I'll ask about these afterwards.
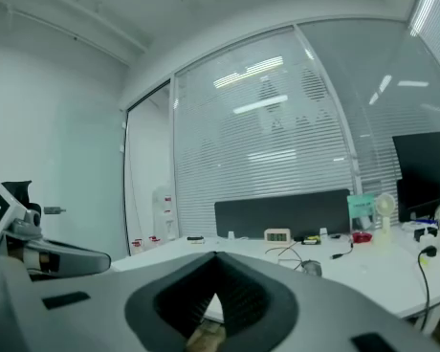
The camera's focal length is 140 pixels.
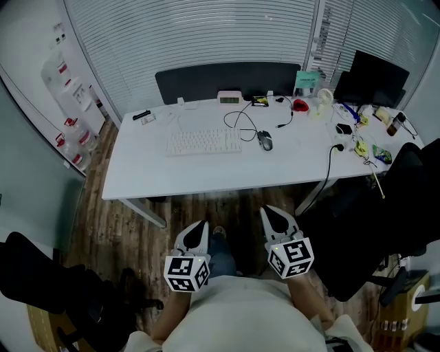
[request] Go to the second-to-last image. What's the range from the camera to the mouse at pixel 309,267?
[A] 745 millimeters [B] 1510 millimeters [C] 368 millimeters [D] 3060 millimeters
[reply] C
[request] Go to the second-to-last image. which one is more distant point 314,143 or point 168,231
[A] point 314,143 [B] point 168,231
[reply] B
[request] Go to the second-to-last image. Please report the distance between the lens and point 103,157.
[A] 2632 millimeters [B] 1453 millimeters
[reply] B
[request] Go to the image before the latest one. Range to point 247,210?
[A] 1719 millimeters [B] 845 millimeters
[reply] B
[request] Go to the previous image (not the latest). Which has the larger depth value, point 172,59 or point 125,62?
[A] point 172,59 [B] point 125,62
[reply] B
